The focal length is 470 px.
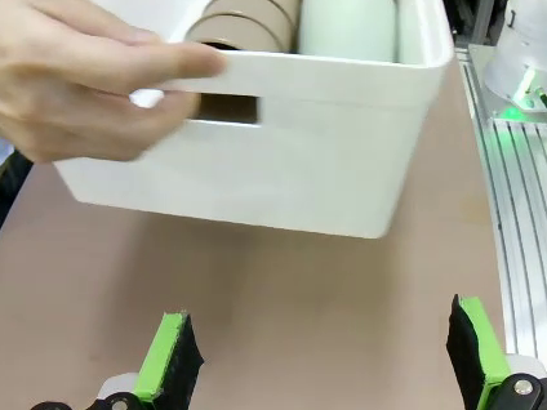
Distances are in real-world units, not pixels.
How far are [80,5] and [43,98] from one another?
0.044m

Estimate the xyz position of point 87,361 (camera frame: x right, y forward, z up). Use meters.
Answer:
(-0.190, 0.435, -0.162)

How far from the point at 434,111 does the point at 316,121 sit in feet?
1.495

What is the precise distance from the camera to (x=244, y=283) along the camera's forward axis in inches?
19.07

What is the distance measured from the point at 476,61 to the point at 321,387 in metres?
0.794

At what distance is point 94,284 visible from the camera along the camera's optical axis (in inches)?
19.25

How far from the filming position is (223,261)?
502 mm

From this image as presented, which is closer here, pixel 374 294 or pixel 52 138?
pixel 52 138

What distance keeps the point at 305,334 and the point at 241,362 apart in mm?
68

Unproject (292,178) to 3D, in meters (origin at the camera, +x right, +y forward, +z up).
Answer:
(0.011, 0.267, 0.015)

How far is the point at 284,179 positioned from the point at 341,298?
23.6cm

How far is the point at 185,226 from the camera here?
530 millimetres

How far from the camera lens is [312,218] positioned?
0.971 ft

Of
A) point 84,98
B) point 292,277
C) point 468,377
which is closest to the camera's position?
point 468,377

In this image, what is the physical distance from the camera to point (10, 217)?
54.8 centimetres

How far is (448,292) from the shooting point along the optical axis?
46.5cm

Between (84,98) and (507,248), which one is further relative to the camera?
(507,248)

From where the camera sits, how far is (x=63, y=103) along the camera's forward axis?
0.182 m

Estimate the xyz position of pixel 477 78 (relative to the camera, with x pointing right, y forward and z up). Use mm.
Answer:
(423, 878, 258)

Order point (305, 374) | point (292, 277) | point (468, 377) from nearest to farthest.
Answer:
point (468, 377) < point (305, 374) < point (292, 277)

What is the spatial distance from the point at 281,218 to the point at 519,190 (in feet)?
1.881

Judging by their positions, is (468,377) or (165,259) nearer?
(468,377)

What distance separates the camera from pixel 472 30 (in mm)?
2043
